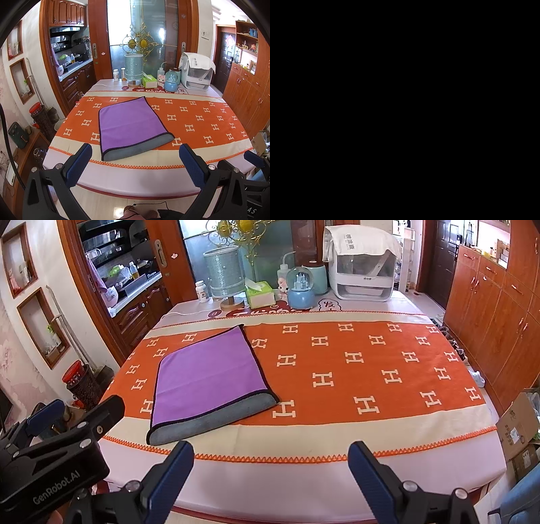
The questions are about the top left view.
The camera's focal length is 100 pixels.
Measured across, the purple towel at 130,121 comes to 11.6 inches.
